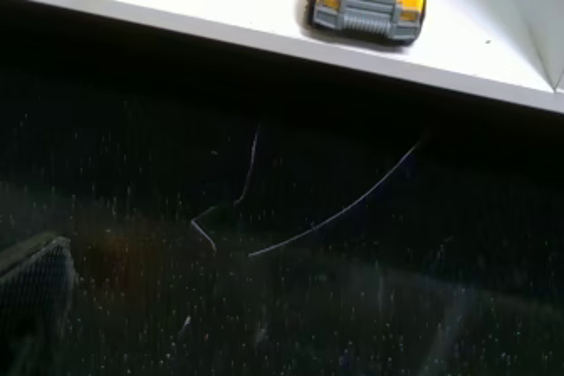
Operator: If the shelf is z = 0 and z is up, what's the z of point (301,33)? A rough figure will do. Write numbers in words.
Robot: zero millimetres
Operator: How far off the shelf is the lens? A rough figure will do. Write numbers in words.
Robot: one hundred forty-three millimetres
